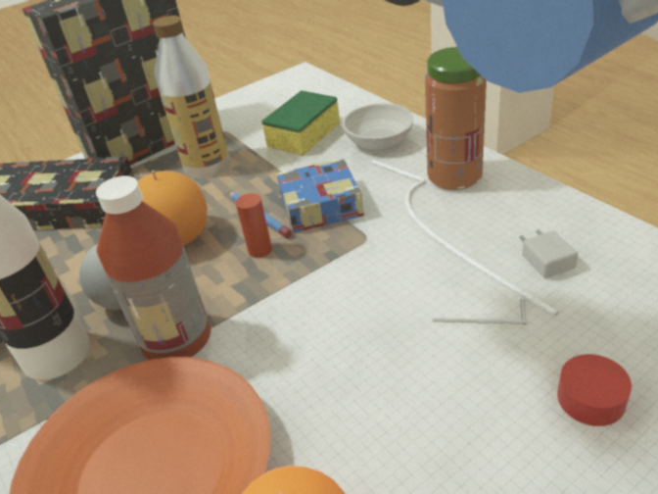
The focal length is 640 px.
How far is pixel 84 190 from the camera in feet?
2.384

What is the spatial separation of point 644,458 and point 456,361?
153mm

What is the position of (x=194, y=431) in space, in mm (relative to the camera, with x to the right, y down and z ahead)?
(-104, 143, 498)

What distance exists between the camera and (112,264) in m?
0.491

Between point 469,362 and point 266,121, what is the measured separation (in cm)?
42.4

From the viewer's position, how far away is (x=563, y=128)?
2.417 meters

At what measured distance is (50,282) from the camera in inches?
20.78

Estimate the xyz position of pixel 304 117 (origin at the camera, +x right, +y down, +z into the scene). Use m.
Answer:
(-0.031, -0.162, 0.800)

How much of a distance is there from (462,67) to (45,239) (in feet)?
1.602

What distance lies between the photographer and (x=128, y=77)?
781mm

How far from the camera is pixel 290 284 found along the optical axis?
62.2 centimetres

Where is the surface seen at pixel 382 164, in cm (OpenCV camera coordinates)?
(6.4, -9.9, 76.0)

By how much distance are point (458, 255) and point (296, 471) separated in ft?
0.994

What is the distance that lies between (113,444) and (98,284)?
0.486ft

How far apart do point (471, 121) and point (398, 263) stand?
0.166 metres

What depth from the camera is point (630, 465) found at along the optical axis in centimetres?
43.6

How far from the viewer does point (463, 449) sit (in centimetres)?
46.2

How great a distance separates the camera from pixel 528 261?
1.976 ft
